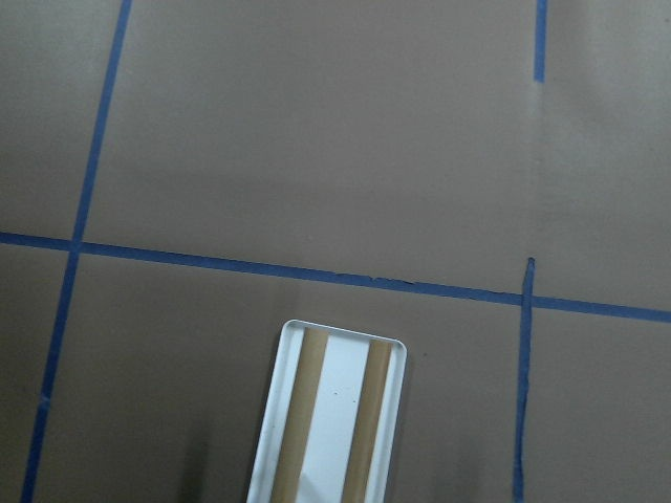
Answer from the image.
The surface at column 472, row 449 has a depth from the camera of 15.8 inches.
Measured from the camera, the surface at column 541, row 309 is 16.5 inches away.
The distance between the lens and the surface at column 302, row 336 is 16.5 inches.
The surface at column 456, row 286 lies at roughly 16.7 inches from the camera.
